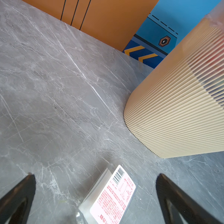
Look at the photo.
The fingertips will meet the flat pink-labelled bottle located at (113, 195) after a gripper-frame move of three centimetres right, thirteen centimetres down and seven centimetres forward.
